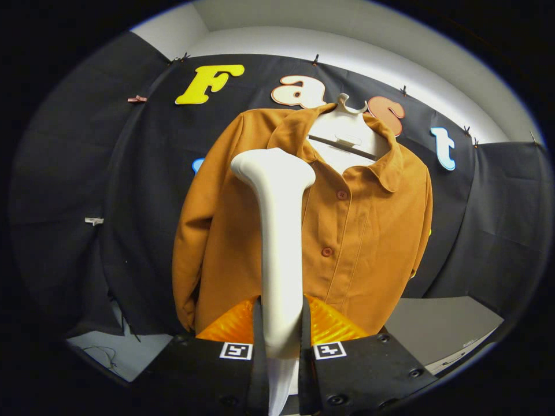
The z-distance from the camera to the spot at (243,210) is 27 cm.
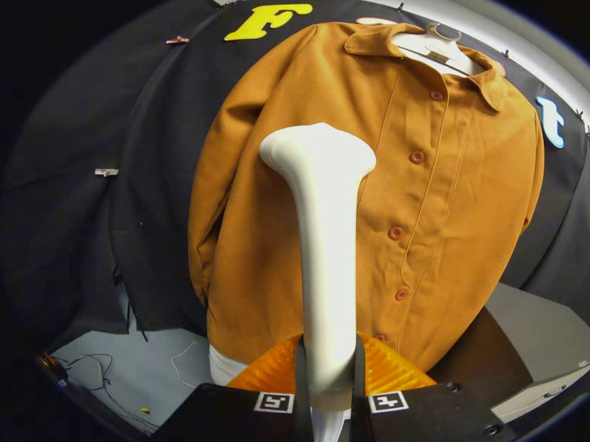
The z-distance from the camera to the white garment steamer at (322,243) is 12 cm.
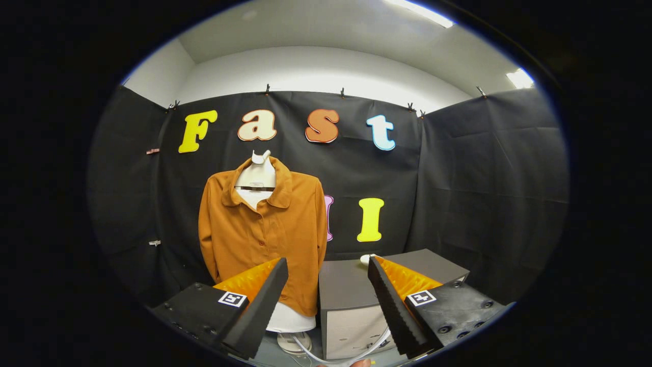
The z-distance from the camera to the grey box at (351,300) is 36 cm.
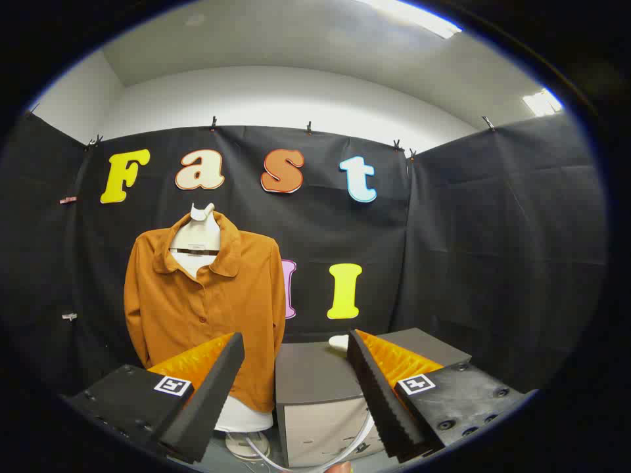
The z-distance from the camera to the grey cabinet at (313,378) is 41 cm.
